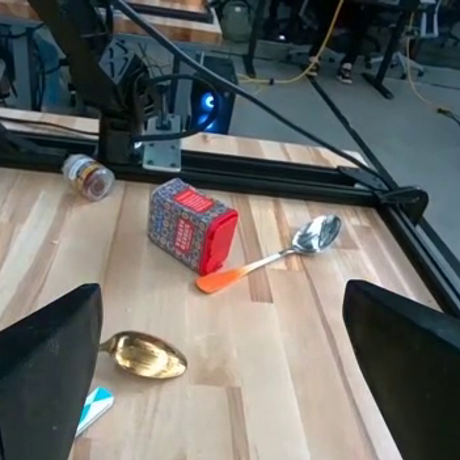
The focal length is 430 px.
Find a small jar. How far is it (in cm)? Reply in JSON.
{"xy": [88, 176], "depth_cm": 50.3}
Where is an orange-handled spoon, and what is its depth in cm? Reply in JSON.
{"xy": [316, 236], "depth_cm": 48.4}
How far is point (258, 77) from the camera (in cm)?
411.6
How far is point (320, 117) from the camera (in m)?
3.516
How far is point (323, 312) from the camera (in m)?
0.420
